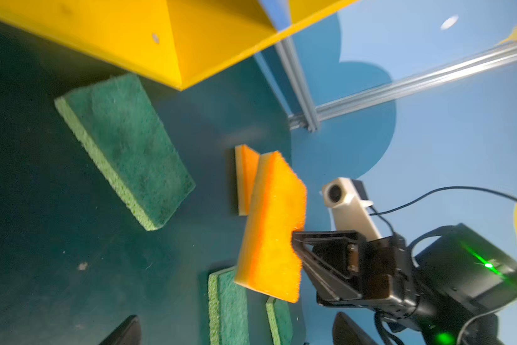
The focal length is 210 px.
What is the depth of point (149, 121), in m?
0.195
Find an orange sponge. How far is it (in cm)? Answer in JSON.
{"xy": [269, 264], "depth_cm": 17.3}
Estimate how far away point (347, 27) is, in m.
0.481
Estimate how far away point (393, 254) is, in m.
0.194
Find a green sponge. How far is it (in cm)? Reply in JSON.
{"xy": [110, 116], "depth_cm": 16.3}
